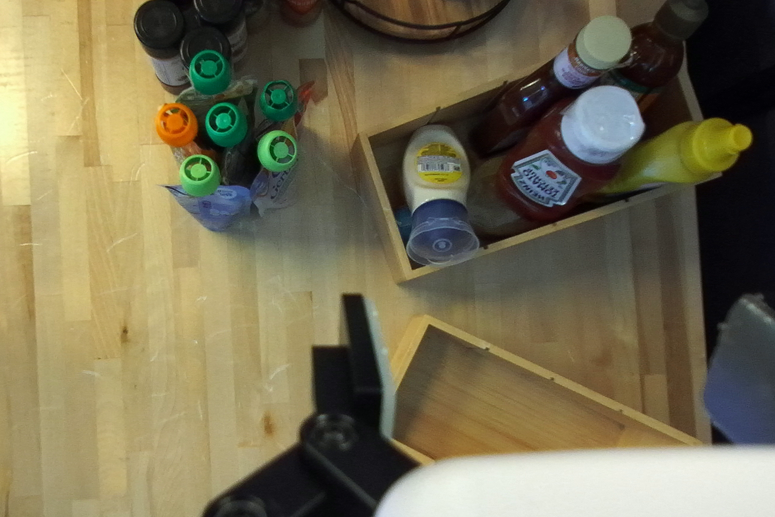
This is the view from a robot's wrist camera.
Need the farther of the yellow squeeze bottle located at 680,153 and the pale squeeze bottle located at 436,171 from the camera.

the pale squeeze bottle

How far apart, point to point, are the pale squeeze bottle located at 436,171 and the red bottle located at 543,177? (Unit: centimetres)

9.5 centimeters

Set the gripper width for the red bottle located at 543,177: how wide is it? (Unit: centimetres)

7.1 centimeters

